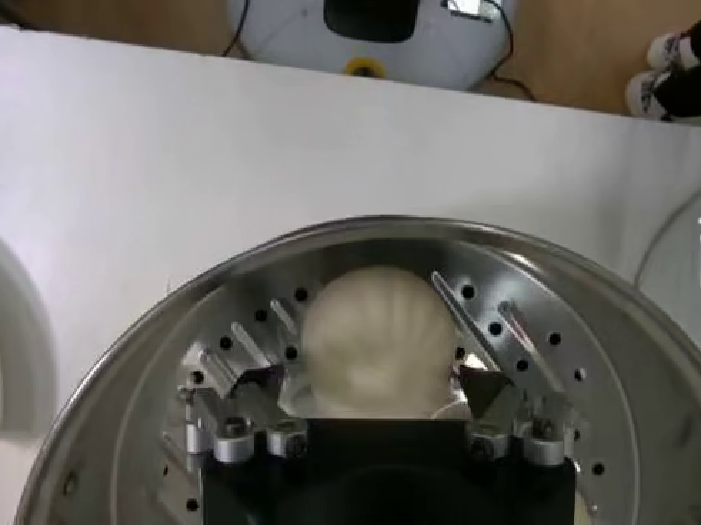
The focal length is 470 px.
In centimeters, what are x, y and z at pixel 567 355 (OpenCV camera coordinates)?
(11.8, 5.1, 25.5)

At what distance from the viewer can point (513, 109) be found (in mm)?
387

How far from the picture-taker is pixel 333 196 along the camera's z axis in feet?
1.256

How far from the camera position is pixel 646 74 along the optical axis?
40.64 inches

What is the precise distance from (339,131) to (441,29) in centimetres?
62.9

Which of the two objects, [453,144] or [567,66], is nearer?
[453,144]

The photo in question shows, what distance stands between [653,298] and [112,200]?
1.514ft

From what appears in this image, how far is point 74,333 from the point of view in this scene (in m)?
0.378

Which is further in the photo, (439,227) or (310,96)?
(310,96)

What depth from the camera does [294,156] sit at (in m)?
0.378

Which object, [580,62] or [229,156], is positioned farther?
[580,62]

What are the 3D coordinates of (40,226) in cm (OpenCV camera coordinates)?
(-24.5, -2.9, 36.8)

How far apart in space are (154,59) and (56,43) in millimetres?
74

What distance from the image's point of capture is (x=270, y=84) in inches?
14.68

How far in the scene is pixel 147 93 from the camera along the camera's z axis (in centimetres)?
36.7

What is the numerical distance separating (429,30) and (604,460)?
830mm

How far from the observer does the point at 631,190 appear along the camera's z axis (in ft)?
1.305
